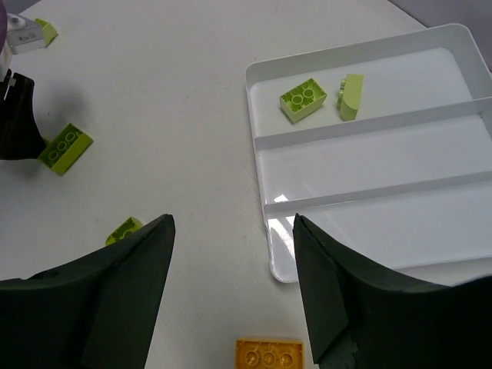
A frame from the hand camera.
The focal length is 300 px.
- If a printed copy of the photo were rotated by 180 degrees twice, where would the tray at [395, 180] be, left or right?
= right
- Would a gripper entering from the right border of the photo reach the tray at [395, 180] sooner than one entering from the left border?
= yes
